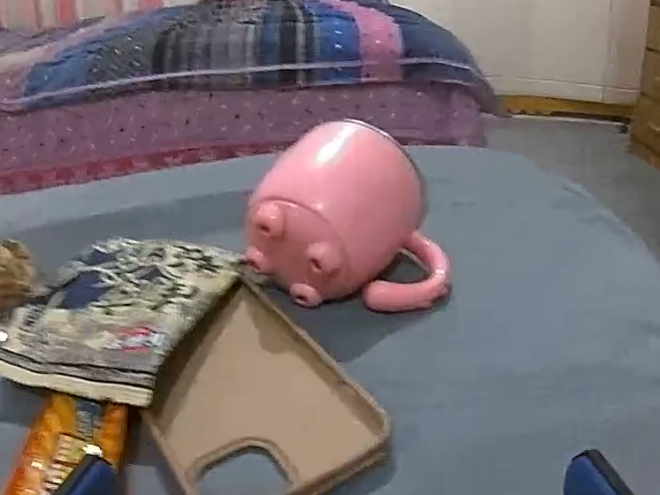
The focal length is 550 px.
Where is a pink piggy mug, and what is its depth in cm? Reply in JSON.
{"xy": [337, 219], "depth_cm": 24.0}
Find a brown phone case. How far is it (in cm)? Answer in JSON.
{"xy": [266, 415], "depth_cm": 20.4}
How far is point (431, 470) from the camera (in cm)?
18.2
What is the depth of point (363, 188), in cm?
24.7
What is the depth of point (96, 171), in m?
1.113
